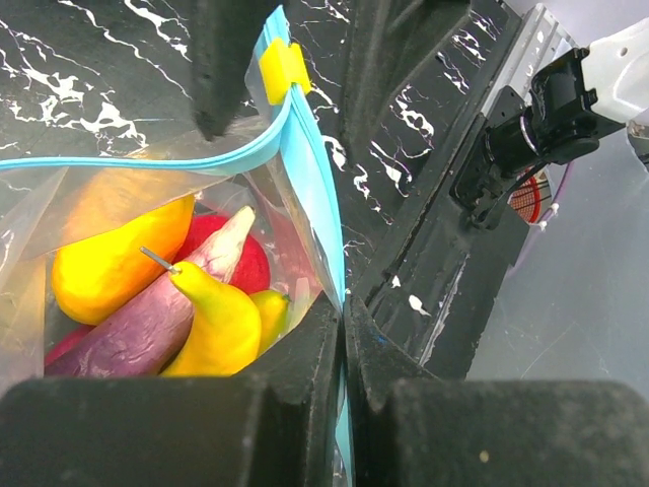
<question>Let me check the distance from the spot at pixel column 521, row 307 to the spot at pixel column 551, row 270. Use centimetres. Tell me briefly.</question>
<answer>Best guess: 7.7cm.</answer>
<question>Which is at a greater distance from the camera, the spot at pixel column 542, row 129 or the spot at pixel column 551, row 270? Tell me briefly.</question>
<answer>The spot at pixel column 551, row 270 is the more distant one.</answer>
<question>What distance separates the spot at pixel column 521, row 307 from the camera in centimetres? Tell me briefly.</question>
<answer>Maybe 48.3cm.</answer>
